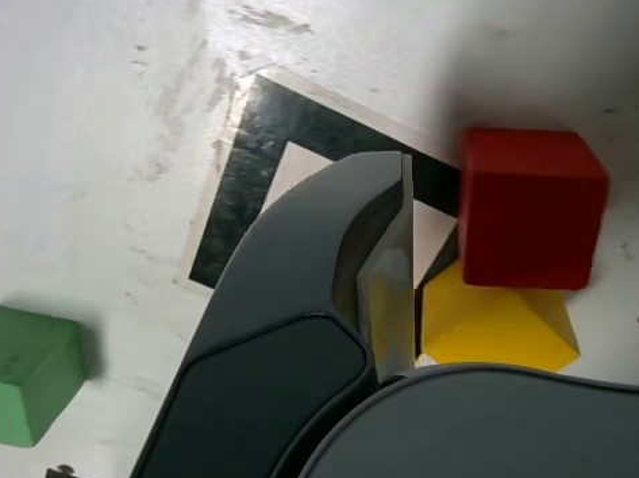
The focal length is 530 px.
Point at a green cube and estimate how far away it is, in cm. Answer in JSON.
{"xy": [20, 373], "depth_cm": 21.8}
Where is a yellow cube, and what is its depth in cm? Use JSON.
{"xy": [500, 324], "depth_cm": 18.8}
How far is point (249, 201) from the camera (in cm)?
21.1
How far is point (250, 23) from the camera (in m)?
0.178
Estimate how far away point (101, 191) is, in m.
0.213
